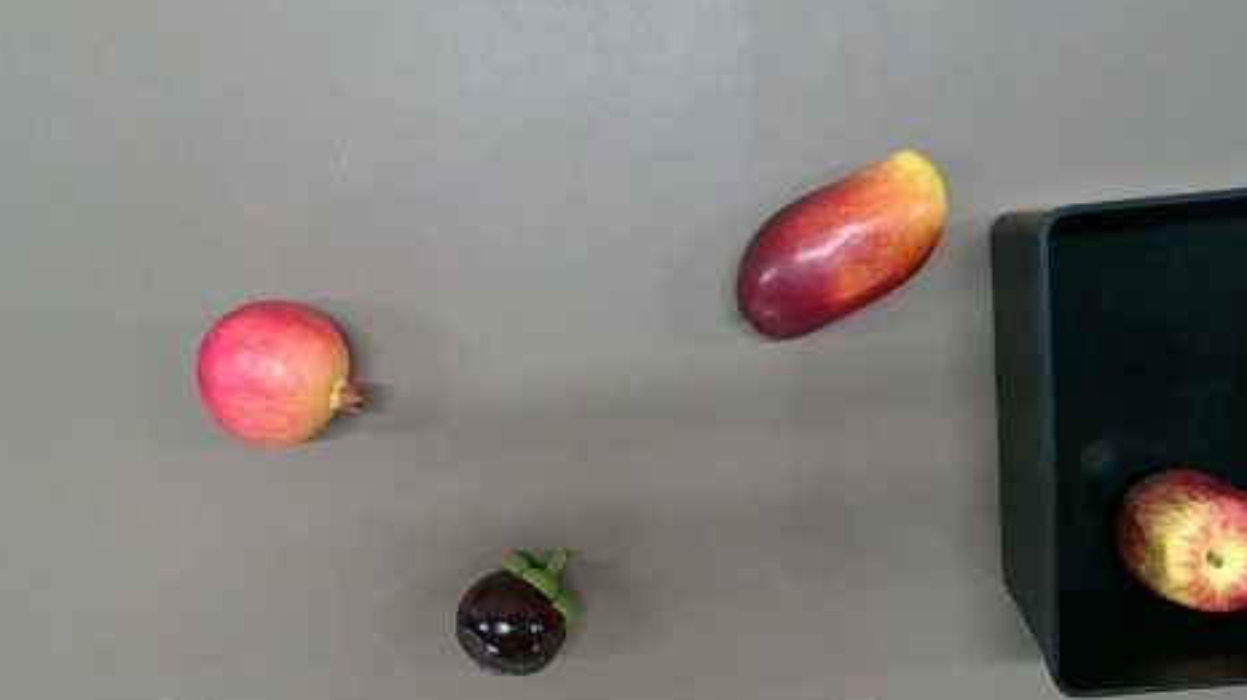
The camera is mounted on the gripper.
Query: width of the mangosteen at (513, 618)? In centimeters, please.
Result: About 6.5 cm
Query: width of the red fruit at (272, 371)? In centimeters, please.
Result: About 8.0 cm
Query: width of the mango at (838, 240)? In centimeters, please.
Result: About 6.1 cm
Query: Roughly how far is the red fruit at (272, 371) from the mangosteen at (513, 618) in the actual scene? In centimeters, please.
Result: About 18.3 cm
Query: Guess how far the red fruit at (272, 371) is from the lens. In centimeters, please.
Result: About 52.6 cm
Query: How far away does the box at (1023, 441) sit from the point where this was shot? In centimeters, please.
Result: About 52.6 cm
